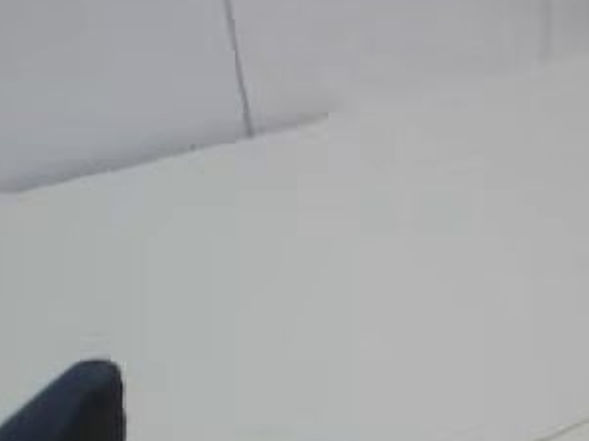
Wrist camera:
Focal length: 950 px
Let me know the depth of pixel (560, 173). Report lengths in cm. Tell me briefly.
It's 85.7 cm away.
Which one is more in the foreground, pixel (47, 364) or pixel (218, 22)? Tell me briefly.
Pixel (47, 364), it seems.
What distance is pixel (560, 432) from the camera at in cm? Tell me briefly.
The depth is 52.1 cm.
